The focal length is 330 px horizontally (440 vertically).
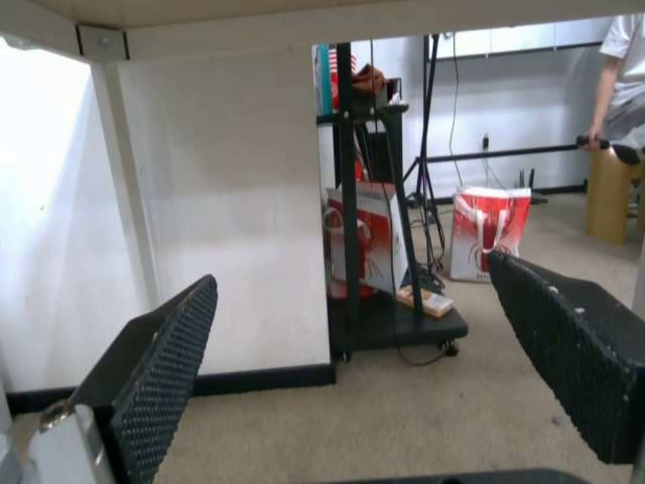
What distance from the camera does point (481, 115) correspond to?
2.819 m

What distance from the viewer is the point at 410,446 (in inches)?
28.23

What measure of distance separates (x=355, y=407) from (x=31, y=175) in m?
0.938

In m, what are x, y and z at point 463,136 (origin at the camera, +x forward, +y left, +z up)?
(2.855, -1.213, 0.730)

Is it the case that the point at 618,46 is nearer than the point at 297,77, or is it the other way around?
the point at 297,77

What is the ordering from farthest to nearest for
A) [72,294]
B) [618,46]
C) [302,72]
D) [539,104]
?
1. [539,104]
2. [618,46]
3. [72,294]
4. [302,72]

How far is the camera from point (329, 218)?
3.546ft

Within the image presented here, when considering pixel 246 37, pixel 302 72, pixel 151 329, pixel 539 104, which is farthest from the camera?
pixel 539 104

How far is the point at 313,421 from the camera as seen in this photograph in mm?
803

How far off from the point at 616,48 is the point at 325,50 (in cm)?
172.8

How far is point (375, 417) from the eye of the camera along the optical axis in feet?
2.648

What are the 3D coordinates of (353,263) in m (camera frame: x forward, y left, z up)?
(0.996, -0.087, -0.035)

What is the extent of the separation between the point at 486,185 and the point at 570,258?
138.3 centimetres

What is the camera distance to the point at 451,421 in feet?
2.530

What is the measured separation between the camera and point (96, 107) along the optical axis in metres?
0.778

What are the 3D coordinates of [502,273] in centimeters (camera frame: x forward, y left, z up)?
(10.6, -5.8, -0.6)

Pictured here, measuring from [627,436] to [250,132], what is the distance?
31.76 inches

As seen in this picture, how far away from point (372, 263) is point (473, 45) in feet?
6.408

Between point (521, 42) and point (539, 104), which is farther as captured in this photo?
point (539, 104)

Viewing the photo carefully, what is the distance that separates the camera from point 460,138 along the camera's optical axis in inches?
112.52

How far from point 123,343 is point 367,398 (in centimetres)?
84.6

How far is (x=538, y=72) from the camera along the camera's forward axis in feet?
8.985

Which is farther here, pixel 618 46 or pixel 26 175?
pixel 618 46
